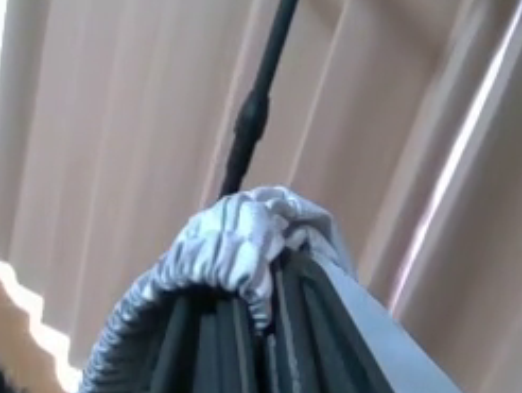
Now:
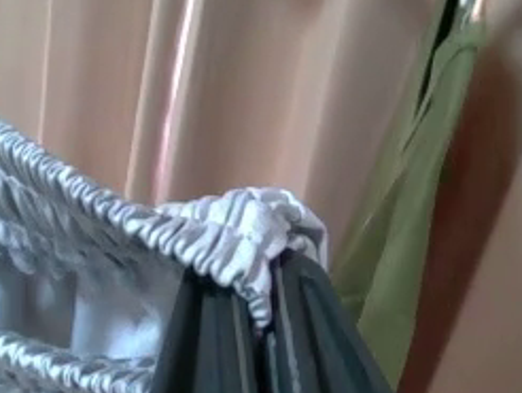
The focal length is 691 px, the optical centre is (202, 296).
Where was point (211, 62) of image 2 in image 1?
[482, 174]
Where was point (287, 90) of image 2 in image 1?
out of view
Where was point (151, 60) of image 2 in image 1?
[418, 163]
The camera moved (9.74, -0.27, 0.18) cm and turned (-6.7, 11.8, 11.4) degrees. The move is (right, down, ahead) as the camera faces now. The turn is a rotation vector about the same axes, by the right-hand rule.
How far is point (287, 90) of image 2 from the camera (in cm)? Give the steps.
Match in image 1: out of view, so can't triangulate
Depth by eye ≈ 70.8 cm
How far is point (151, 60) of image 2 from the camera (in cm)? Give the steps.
Match in image 1: (418, 163)
Lens distortion: small
With the camera's turn undone = (418, 163) rotated by (6.7, -11.8, -11.4) degrees = (237, 58)
Disparity in x = 237 - 151 = 86 px
Pixels from centre = 237 - 202 = 35 px
Depth = (focal length × move right - pixels from centre × move ahead) / disparity = (691 × 9.74 - 35 × 0.18) / 86 = (6730.34 - 6.3) / 86 = 6724.04 / 86 = 78.2 cm
